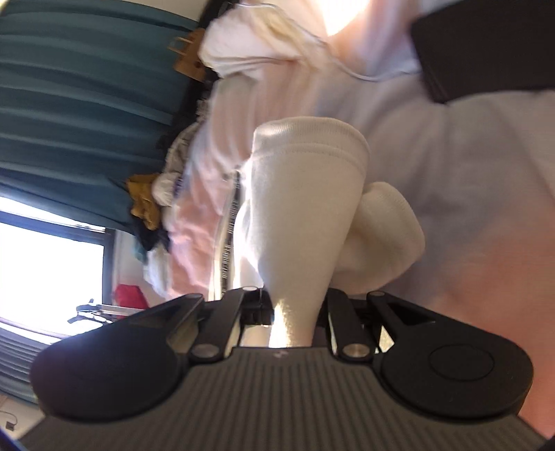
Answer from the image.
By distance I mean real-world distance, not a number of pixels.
distance from the spot at (424, 106) to the spot at (397, 148)?
Answer:
Roughly 0.04m.
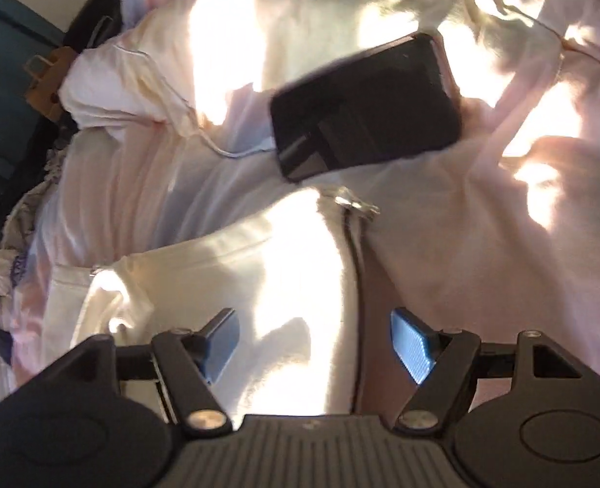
distance from the spot at (331, 67) to the spot at (442, 76)?
Answer:
Roughly 0.08m.
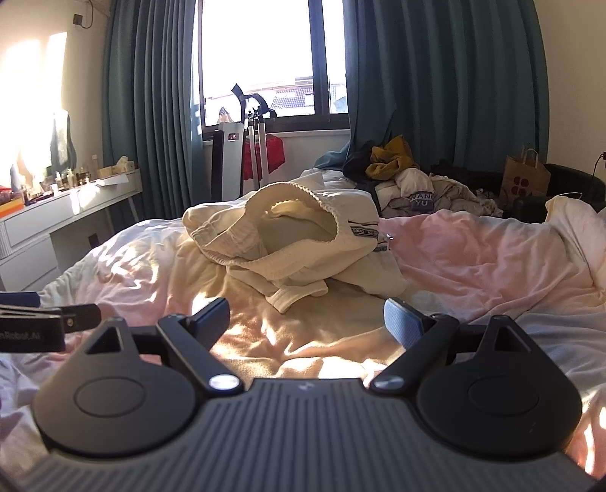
distance from the spot at (294, 244) to the spot at (160, 108)?
Answer:
Roughly 1.72m.
